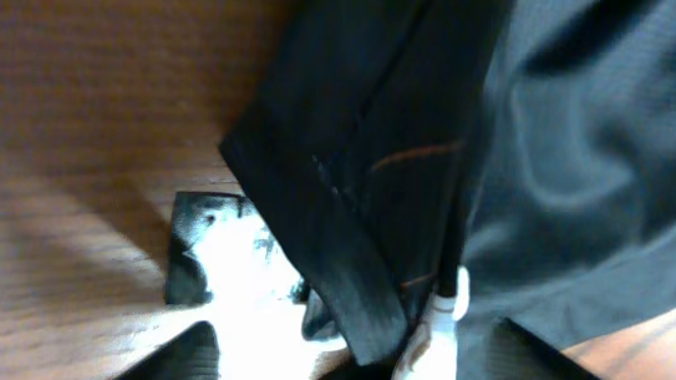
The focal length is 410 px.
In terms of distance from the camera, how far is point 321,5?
0.090 meters

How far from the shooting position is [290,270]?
0.369 ft

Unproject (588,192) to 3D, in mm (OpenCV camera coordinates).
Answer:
(86, 1, 135)

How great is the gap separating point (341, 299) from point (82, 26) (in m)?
0.080

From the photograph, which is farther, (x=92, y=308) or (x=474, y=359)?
(x=474, y=359)

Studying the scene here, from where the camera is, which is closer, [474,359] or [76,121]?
[76,121]

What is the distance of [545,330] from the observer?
0.157 m

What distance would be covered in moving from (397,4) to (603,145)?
0.289 ft

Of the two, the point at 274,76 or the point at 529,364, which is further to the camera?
the point at 274,76

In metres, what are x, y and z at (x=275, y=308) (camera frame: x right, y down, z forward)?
(-0.018, 0.034, 0.115)

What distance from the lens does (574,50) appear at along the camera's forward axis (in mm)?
112

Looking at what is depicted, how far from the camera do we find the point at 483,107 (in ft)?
0.341

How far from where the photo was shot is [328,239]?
9.9 centimetres

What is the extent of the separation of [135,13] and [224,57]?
1.8 cm

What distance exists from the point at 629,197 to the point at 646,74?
0.044 meters

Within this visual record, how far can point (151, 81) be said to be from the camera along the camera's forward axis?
0.281ft

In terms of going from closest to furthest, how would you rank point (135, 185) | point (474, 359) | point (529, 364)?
1. point (529, 364)
2. point (135, 185)
3. point (474, 359)

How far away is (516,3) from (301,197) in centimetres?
7.1

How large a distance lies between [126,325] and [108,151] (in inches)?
1.75

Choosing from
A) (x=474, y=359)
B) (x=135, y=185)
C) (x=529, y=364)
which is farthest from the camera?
(x=474, y=359)

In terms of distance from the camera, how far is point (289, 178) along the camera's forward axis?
95 mm

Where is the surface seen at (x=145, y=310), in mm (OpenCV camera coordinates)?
(-48, 30, 102)

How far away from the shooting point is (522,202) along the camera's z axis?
4.87 inches
